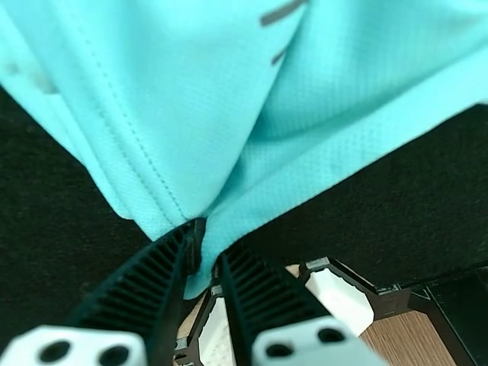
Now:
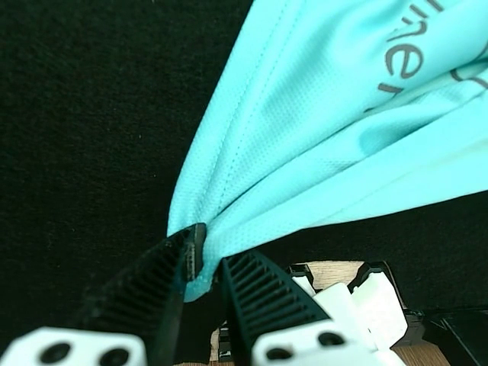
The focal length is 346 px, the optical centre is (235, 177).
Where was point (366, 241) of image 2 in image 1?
[291, 246]
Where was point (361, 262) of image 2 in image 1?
[296, 265]
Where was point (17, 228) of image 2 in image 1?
out of view
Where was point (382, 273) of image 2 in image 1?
[326, 270]
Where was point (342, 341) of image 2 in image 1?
on the gripper
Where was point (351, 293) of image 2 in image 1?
hidden
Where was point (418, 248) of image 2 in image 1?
[363, 235]
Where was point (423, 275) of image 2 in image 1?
[384, 257]
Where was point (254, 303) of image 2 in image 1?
on the gripper
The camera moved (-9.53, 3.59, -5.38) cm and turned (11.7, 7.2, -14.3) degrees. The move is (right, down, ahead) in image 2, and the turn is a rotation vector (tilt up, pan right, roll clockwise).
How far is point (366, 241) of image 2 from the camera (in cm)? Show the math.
Same point in image 1: (291, 246)
Lens distortion: small
With the camera's turn undone = (291, 246) rotated by (-11.7, -7.2, 14.3) degrees = (221, 329)
Shift in x = 221 - 366 = -145 px
Pixels from centre = 221 - 235 = -14 px
Depth = (focal length · move right - pixels from centre · move ahead) / shift = (346 · (-9.53) - (-14) · (-5.38)) / (-145) = (-3297.38 - 75.32) / (-145) = -3372.7 / (-145) = 23.3 cm
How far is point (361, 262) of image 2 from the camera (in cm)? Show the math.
Same point in image 1: (296, 265)
Lens distortion: small
With the camera's turn undone = (296, 265) rotated by (-11.7, -7.2, 14.3) degrees = (221, 352)
Shift in x = 221 - 361 = -140 px
Pixels from centre = 221 - 235 = -14 px
Depth = (focal length · move right - pixels from centre · move ahead) / shift = (346 · (-9.53) - (-14) · (-5.38)) / (-140) = (-3297.38 - 75.32) / (-140) = -3372.7 / (-140) = 24.1 cm
